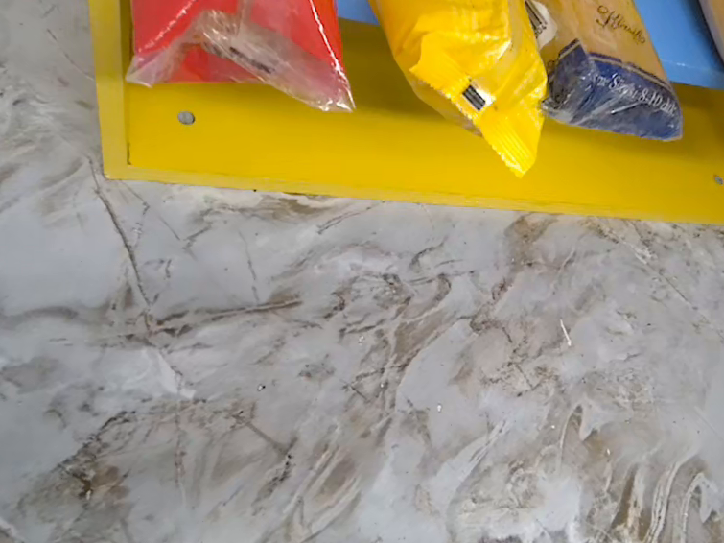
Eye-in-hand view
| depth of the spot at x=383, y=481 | 0.342 m |
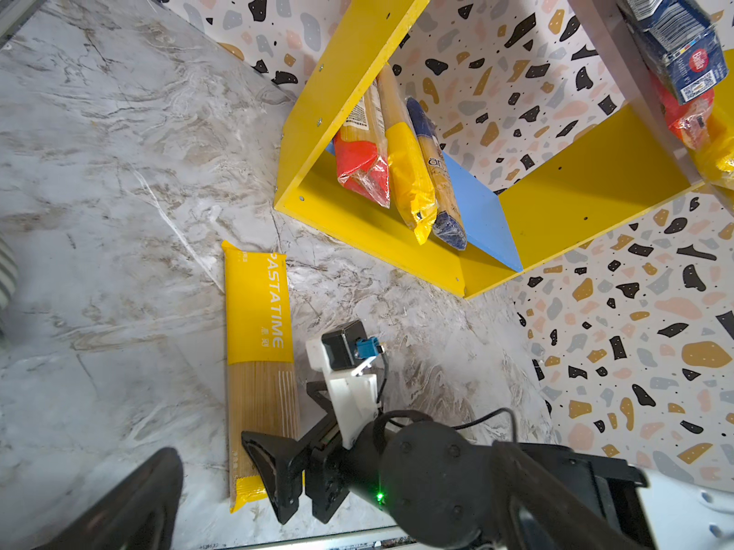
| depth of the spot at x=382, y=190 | 0.394 m |
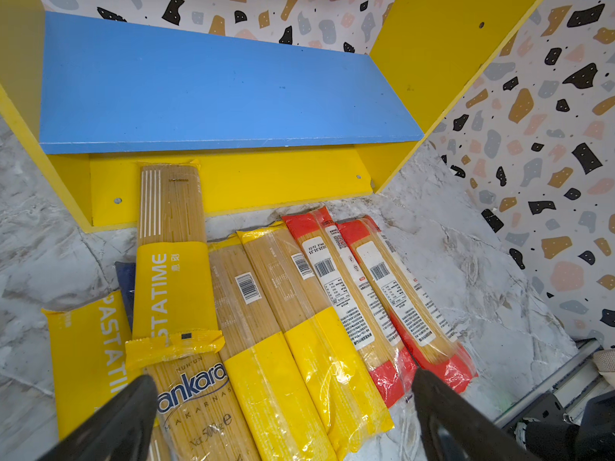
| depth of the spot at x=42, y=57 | 0.255 m |
